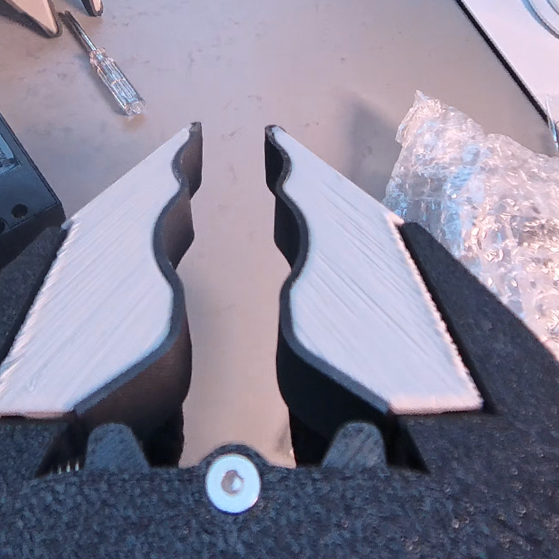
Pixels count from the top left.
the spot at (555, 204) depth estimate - 7.4 inches
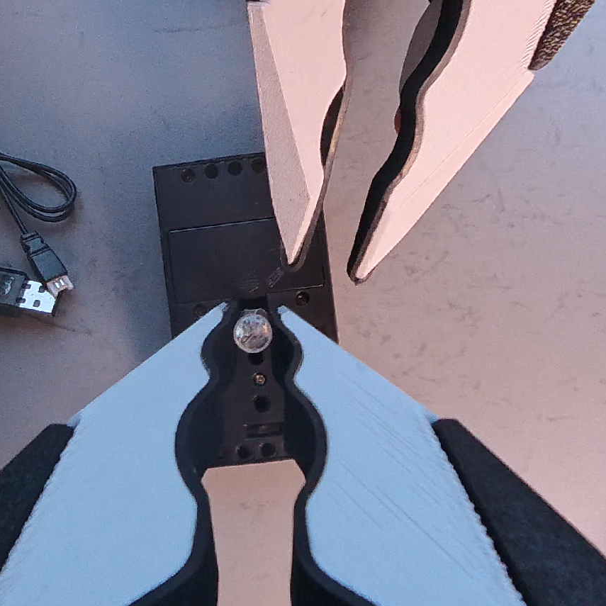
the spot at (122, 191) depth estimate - 8.7 inches
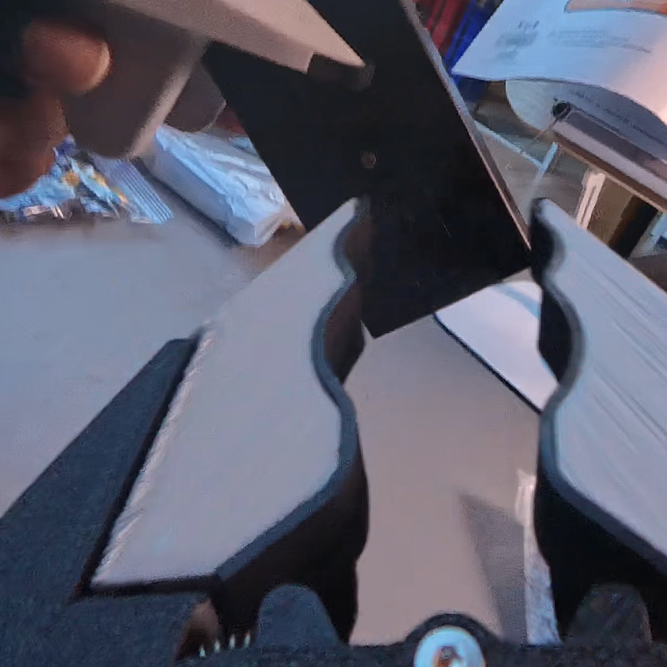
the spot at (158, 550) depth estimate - 2.8 inches
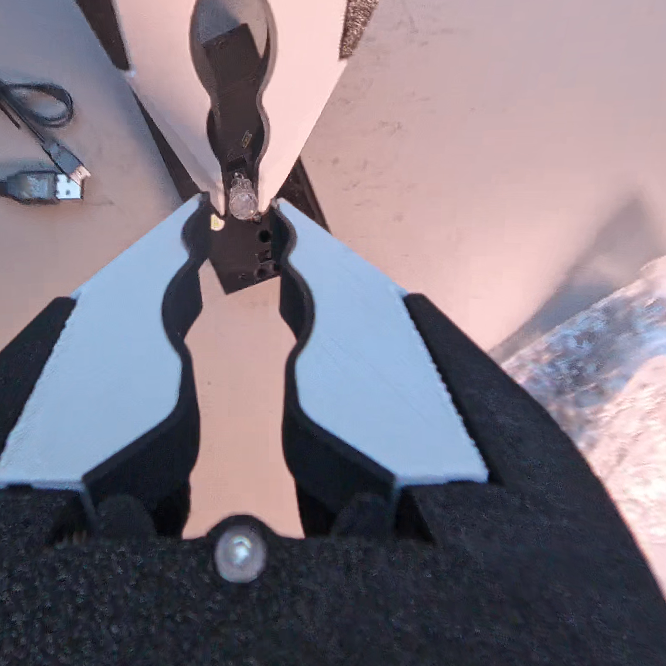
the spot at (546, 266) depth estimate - 9.6 inches
